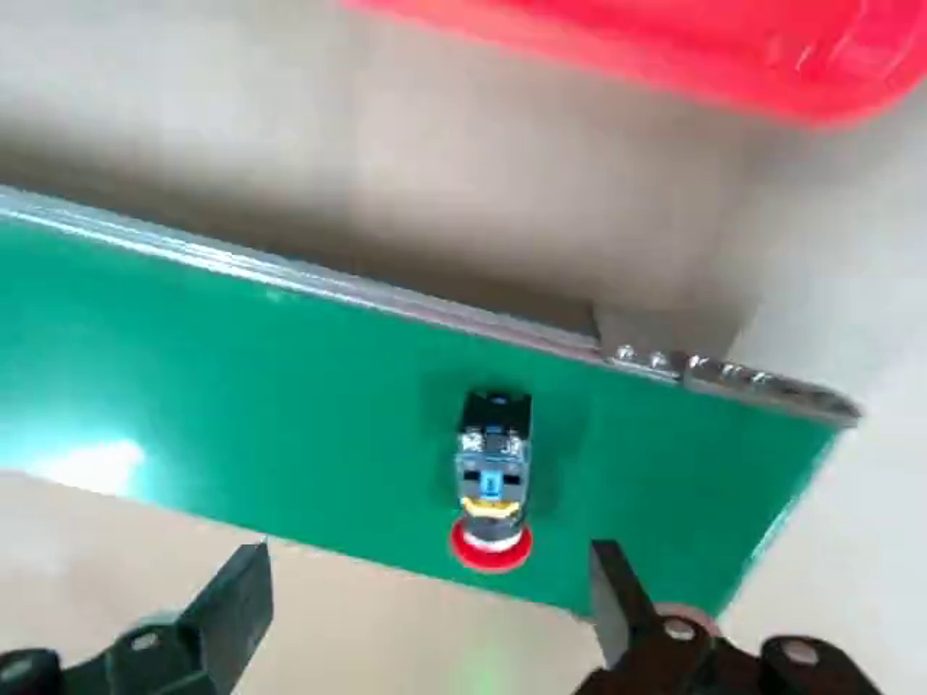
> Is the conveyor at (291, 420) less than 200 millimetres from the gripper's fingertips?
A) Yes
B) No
A
